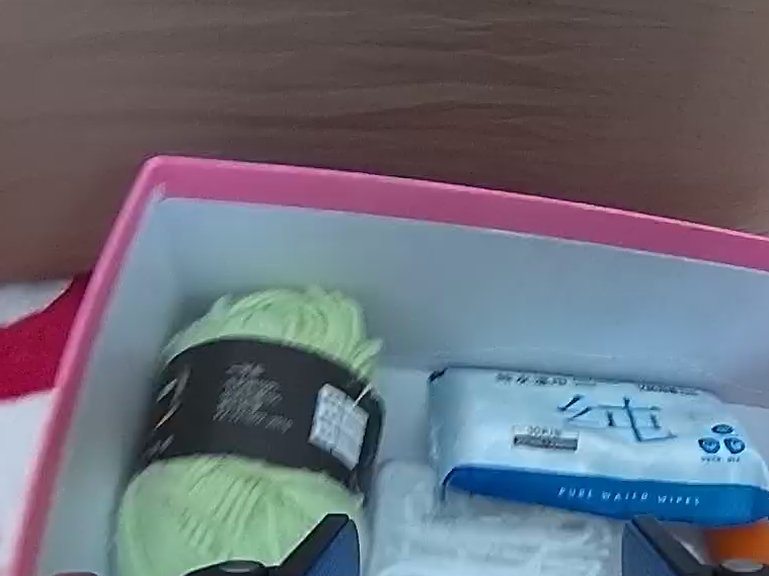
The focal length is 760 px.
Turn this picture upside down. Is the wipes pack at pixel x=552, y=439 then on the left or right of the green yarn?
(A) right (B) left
B

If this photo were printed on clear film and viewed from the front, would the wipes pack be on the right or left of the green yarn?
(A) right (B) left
A

